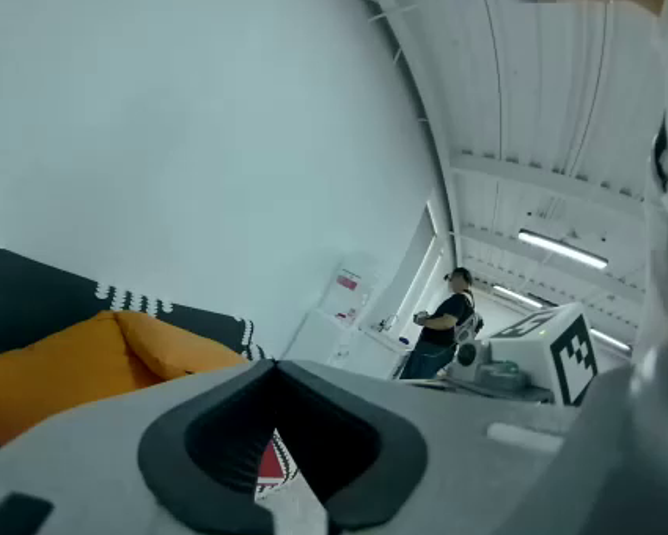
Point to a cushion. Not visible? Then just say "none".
(71, 359)

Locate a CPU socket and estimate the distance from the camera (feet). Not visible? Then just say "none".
none

